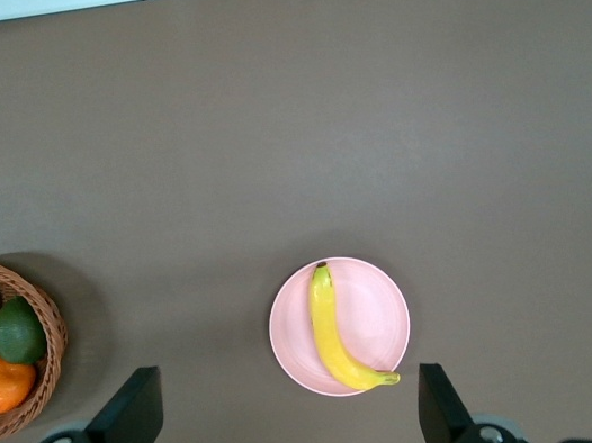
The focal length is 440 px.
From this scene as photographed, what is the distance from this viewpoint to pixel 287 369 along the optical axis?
2.017ft

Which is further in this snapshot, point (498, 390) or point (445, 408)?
point (498, 390)

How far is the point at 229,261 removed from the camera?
0.633 metres

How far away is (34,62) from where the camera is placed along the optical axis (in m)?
0.634

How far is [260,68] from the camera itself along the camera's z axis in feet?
2.034

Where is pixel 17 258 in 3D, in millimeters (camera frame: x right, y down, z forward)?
(-401, 52, 645)

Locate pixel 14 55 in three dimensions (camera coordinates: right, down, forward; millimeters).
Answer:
(-402, -238, 635)

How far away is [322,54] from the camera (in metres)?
0.615

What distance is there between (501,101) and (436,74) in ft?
0.336

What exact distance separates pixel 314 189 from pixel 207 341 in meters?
0.269

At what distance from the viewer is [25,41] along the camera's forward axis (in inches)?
24.93

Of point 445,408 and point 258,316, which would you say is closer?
point 445,408

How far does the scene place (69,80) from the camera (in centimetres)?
63.2

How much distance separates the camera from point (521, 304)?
2.029 ft

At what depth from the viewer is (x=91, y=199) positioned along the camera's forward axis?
2.092 ft

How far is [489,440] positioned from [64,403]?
70.4 centimetres

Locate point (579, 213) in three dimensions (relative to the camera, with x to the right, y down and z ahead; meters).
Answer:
(0.412, -0.012, 0.609)

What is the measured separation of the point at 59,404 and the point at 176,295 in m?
0.235

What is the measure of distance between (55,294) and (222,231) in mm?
258

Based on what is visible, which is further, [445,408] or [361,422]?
[361,422]

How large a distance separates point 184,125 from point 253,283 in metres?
0.248

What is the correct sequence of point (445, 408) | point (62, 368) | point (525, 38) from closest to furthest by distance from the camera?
point (445, 408) < point (525, 38) < point (62, 368)

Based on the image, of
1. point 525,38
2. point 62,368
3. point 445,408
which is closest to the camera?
point 445,408
